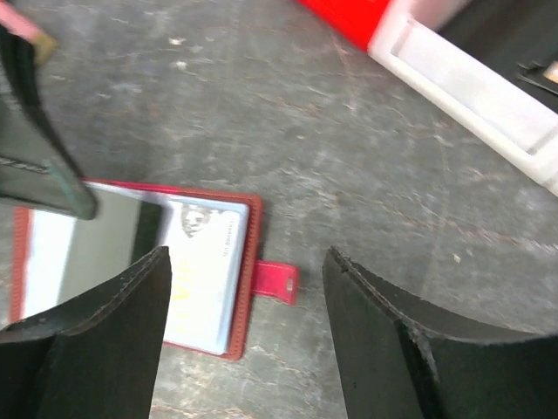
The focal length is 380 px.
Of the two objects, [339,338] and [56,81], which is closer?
[339,338]

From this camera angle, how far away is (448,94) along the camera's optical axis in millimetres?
208

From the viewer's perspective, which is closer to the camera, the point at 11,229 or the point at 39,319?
the point at 39,319

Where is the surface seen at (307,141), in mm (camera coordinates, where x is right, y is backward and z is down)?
(19, -257, -46)

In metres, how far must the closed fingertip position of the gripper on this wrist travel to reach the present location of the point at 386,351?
0.079

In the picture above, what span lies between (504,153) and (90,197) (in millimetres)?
234

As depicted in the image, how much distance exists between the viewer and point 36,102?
22.6 cm

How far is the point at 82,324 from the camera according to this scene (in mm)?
72

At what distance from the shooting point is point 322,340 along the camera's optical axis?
0.224 m

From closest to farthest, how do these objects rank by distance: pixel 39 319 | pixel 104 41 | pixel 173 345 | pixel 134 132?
pixel 39 319, pixel 173 345, pixel 134 132, pixel 104 41

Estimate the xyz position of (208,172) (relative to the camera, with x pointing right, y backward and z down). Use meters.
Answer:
(-0.051, -0.269, -0.027)

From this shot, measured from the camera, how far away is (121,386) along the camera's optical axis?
85 mm

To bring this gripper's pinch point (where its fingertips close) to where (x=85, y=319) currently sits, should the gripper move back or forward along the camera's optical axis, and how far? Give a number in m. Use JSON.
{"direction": "back", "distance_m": 0.075}

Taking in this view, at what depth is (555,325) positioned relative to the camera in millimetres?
201

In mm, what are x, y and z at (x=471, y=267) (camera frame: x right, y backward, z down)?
(106, -216, 32)

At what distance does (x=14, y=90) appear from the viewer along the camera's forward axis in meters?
0.204

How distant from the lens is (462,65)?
20.1cm

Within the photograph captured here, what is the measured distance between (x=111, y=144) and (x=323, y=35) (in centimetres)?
18.5

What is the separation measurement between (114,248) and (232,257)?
0.076 meters

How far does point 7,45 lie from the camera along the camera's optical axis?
203 millimetres

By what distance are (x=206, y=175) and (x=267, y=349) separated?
125 mm

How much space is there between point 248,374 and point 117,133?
20.9 centimetres

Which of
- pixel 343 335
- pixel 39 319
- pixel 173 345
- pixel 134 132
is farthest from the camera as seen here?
pixel 134 132

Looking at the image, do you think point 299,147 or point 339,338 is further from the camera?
point 299,147

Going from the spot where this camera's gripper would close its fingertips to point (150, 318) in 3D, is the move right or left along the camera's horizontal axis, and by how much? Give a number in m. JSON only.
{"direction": "left", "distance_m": 0.025}

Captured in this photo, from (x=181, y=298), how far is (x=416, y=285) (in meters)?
0.141

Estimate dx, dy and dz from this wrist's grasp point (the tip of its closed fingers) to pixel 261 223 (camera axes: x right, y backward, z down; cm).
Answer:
(0.1, -10.0, -0.8)
